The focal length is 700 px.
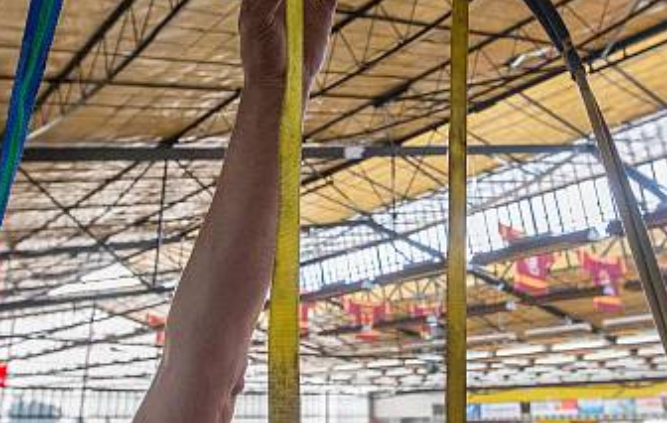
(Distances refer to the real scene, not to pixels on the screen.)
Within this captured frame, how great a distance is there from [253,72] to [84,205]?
16651 millimetres

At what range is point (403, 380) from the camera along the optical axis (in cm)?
4486

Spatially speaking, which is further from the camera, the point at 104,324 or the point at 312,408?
the point at 312,408

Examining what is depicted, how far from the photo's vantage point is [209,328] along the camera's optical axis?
1312 millimetres

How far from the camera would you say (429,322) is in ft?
93.1

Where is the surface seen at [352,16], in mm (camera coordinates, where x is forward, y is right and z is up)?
(9894, 287, 2836)

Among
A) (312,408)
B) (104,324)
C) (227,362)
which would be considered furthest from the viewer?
(312,408)

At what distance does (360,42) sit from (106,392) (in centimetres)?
3561

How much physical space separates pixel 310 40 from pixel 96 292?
78.0ft

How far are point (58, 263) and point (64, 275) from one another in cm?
195

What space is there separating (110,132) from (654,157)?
1378 cm

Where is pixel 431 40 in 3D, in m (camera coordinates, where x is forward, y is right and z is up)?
(10.82, 1.57, 2.73)

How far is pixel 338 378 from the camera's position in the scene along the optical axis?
45.6 meters

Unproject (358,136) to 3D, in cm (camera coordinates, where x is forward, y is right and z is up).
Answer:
(1499, 56, 167)

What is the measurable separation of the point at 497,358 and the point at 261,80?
33.7 metres

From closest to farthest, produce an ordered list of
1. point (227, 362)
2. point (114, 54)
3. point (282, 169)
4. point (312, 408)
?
point (282, 169) → point (227, 362) → point (114, 54) → point (312, 408)

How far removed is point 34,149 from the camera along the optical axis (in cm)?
1199

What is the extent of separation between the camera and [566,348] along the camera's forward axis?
30.1m

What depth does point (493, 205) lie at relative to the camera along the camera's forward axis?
2198 cm

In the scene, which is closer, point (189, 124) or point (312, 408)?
point (189, 124)

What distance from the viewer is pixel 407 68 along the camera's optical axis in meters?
11.9

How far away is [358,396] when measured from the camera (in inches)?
1955

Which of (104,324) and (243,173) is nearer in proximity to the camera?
(243,173)
